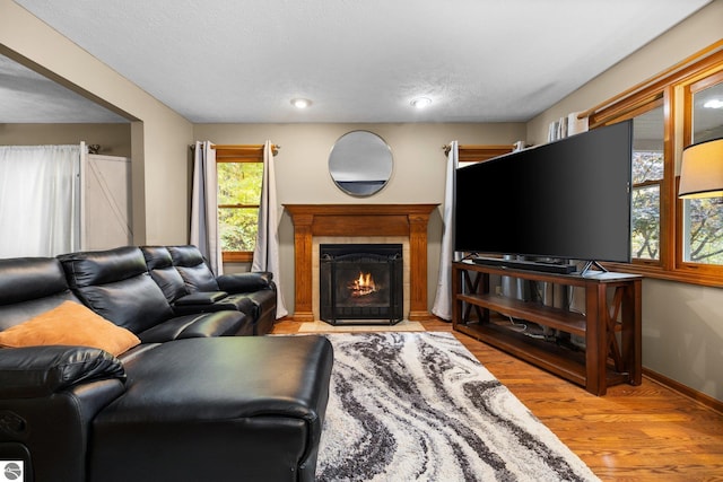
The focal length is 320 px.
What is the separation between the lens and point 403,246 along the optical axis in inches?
157

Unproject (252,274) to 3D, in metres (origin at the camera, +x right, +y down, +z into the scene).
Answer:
(-1.13, 0.35, 3.31)

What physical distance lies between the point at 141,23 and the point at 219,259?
2.42 m

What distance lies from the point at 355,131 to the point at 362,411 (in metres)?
3.18

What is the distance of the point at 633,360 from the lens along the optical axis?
2250 millimetres

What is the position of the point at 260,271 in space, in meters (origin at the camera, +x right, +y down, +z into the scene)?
(-1.18, 0.36, 3.73)

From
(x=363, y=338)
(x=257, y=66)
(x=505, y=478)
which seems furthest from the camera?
(x=363, y=338)

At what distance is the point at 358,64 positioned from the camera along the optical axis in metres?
2.64

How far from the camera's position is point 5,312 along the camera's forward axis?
57.5 inches

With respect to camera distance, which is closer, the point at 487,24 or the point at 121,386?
the point at 121,386

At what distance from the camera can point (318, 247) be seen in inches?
156

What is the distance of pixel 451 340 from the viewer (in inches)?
125

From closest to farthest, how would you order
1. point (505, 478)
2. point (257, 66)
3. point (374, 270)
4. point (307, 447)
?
point (307, 447) → point (505, 478) → point (257, 66) → point (374, 270)

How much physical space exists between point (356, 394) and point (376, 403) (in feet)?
0.56

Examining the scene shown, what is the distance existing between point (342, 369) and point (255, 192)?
2.60 metres

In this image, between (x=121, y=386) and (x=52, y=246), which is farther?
(x=52, y=246)

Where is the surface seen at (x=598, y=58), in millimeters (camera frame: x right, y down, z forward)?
(1892, -1463, 2549)

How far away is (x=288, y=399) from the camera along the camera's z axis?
1.06 m

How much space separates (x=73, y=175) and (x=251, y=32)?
2.97 m

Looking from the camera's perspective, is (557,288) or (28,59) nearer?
(28,59)

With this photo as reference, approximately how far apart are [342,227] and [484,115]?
7.03 feet

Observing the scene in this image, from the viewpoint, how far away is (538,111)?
12.0ft

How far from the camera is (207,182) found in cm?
379
